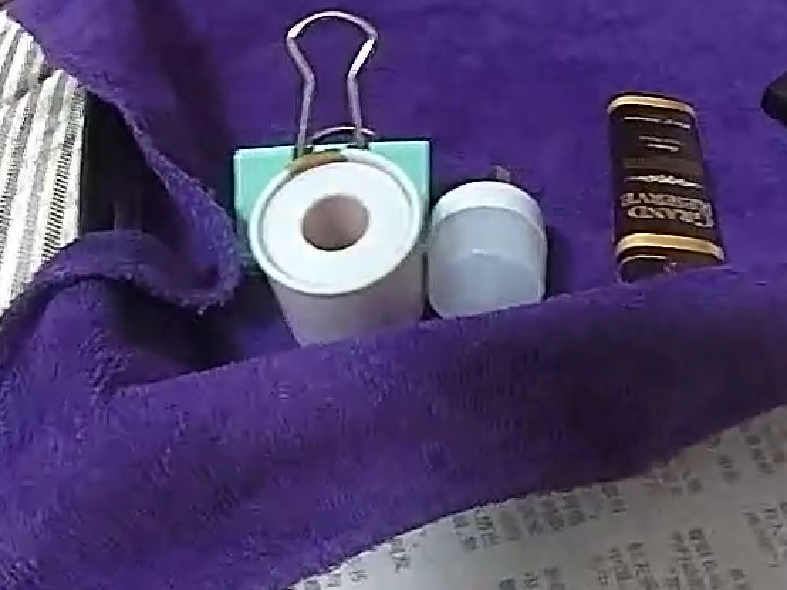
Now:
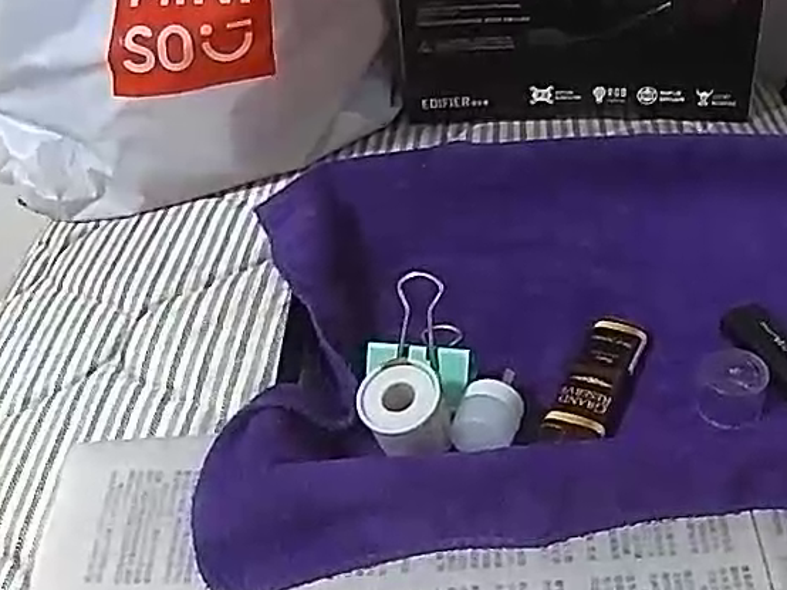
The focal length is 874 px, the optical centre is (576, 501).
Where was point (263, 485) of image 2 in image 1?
[96, 434]
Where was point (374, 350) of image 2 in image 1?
[249, 162]
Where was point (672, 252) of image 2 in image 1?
[650, 17]
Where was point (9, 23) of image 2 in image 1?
out of view
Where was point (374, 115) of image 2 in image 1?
out of view
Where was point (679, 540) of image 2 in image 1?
out of view
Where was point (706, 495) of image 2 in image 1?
out of view
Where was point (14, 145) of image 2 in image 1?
out of view
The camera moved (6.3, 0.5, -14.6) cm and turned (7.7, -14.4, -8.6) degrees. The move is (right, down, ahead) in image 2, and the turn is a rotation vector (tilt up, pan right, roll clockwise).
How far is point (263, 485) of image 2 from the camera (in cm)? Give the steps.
In image 1: (96, 434)
Lens distortion: too large to triangulate
Depth by eye: about 27.1 cm
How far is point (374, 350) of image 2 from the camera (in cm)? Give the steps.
In image 1: (249, 162)
Lens distortion: too large to triangulate
Depth by eye: about 32.7 cm
